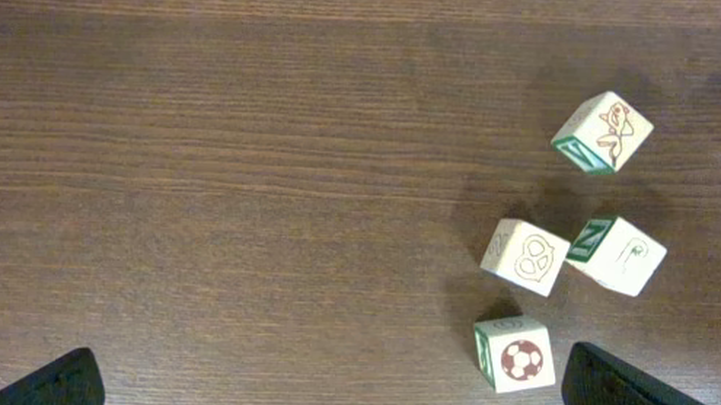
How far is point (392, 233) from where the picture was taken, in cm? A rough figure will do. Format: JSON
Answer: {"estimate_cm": 27}
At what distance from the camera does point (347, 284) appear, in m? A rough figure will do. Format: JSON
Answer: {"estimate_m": 0.27}
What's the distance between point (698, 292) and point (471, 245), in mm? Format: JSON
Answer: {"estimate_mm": 133}
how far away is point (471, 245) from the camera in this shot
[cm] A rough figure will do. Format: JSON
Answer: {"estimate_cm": 28}
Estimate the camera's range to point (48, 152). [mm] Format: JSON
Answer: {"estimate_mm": 270}
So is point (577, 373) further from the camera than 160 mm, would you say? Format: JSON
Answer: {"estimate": false}
